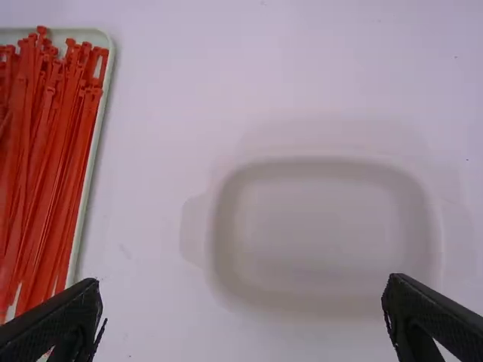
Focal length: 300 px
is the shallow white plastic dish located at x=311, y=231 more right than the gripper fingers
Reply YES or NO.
YES
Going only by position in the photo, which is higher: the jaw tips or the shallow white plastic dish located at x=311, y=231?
the shallow white plastic dish located at x=311, y=231
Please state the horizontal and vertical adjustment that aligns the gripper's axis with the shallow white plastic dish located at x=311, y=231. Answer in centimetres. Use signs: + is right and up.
(6.5, -9.2)
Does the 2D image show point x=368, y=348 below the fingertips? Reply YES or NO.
YES
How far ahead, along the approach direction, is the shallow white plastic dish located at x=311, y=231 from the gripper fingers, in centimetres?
16.6
